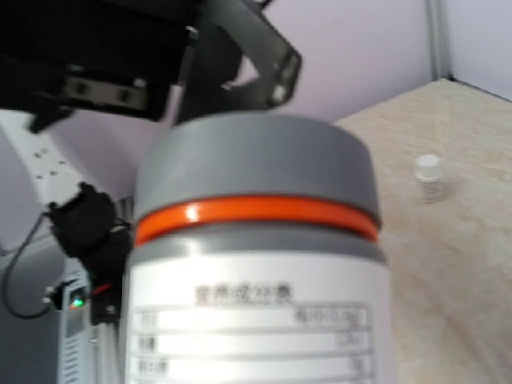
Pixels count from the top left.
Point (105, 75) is 33 cm above the work surface.
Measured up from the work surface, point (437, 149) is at 0 cm.
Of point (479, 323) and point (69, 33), point (69, 33) is higher.
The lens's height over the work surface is 36 cm.
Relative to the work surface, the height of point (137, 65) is 33 cm.
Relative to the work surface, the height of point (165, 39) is 33 cm.
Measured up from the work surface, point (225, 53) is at 32 cm.
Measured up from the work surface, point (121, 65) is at 33 cm.
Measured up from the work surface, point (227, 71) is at 31 cm.
